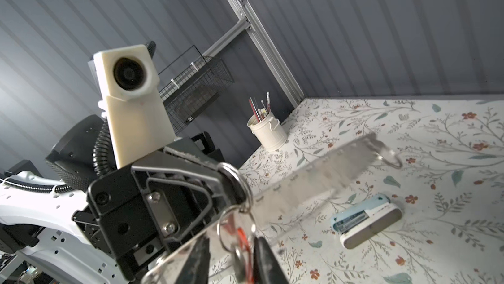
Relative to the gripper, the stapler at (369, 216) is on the right.
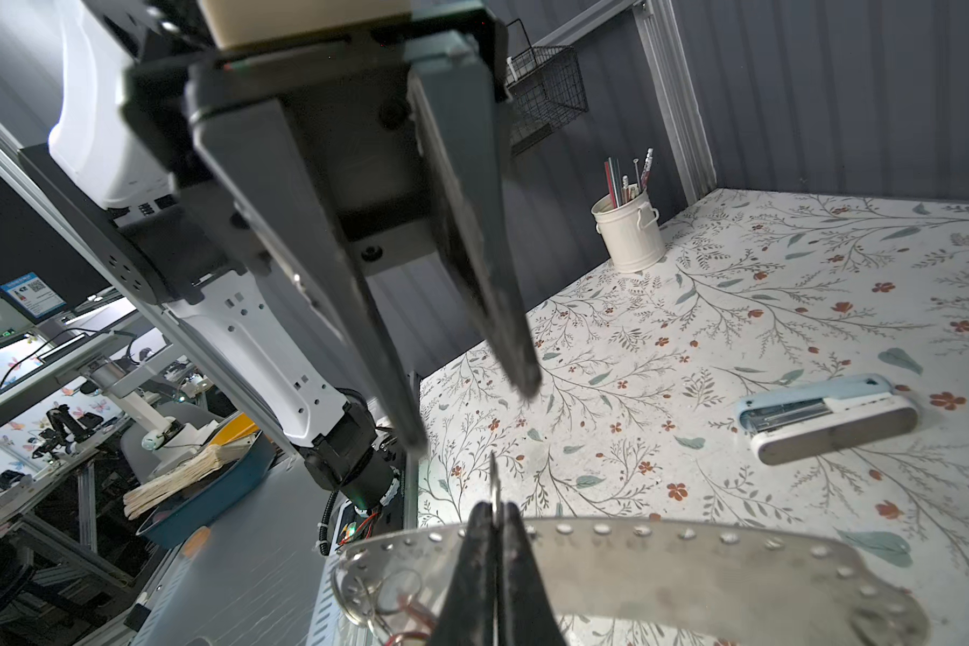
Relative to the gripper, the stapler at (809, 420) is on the right.
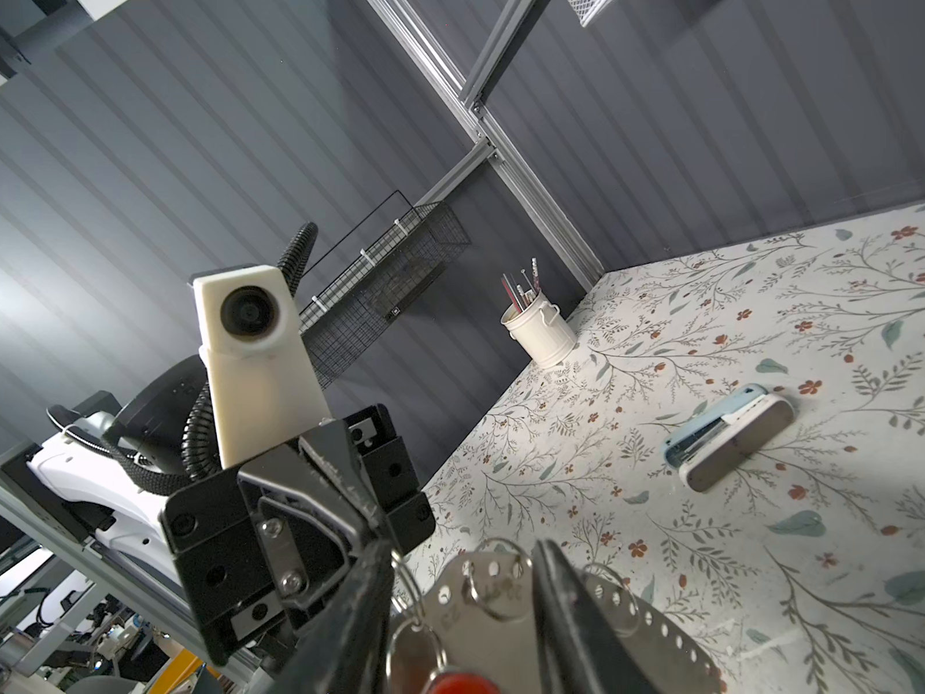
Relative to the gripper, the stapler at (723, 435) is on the right.
